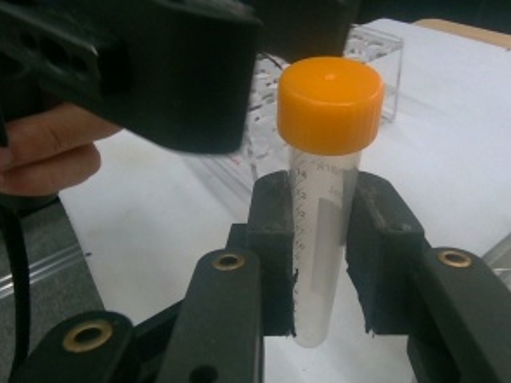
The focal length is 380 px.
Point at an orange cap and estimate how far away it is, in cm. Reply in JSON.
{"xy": [331, 87], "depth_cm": 6.2}
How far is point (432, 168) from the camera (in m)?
0.29
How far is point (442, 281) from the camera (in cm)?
6.7
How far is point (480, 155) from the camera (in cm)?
29.6
